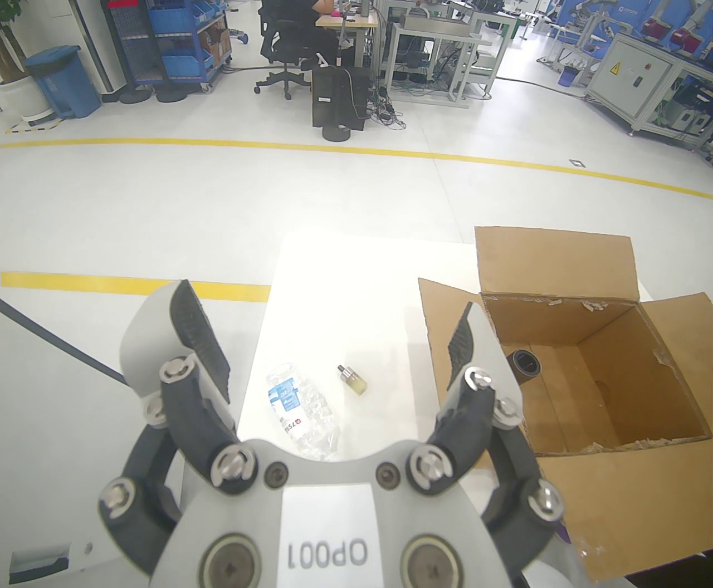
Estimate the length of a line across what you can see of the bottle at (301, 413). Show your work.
Actual size ≈ 8.3 cm
Edge pixels: (281, 425), (325, 400)
Size in the image = sqrt((325 - 281)^2 + (425 - 400)^2) = 51 px
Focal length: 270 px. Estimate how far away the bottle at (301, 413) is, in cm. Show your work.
Depth = focal length * actual size / size in the image = 270 * 8.3 / 51 = 43.9 cm
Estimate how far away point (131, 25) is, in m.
2.287
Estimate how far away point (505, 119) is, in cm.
277.2
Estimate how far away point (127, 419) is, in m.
0.599
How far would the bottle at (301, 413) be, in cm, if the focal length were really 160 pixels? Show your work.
Depth = focal length * actual size / size in the image = 160 * 8.3 / 51 = 26.0 cm
